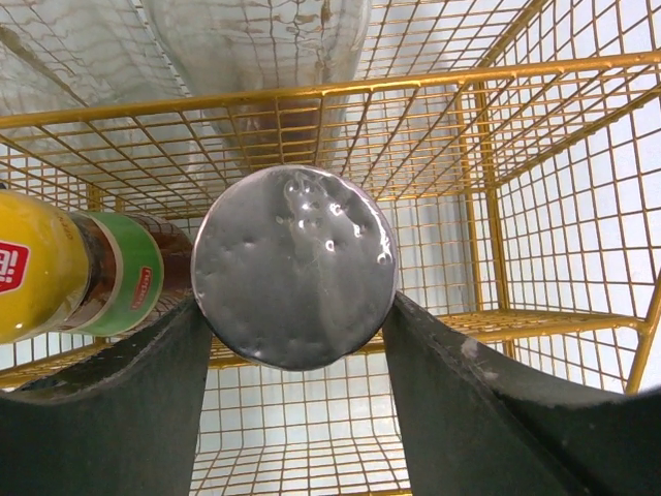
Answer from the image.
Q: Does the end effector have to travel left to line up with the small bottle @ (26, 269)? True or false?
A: True
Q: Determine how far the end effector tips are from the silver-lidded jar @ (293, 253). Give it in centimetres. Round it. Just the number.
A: 4
